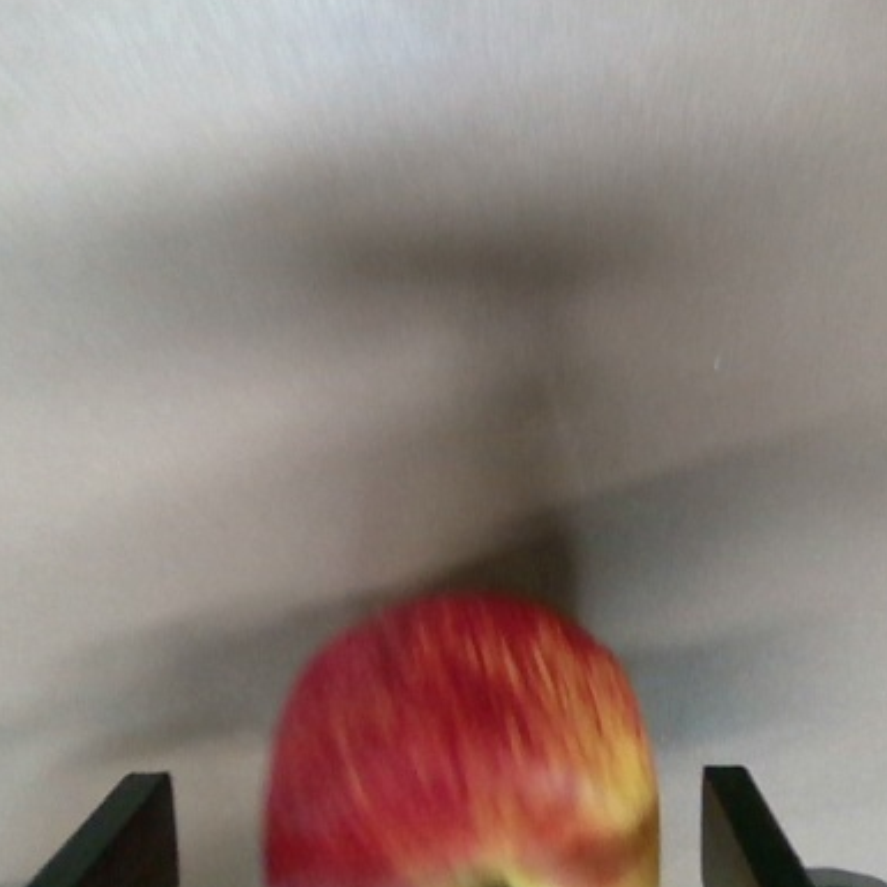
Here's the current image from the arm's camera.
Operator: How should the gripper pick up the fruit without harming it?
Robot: Close the jaws gently around its sides so it doesn't bruise.
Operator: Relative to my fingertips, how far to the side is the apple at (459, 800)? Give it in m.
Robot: right: 0.005 m
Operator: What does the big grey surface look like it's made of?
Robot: It looks like brushed metal, perhaps stainless steel.
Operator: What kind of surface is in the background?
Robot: A smooth, shiny grey surface
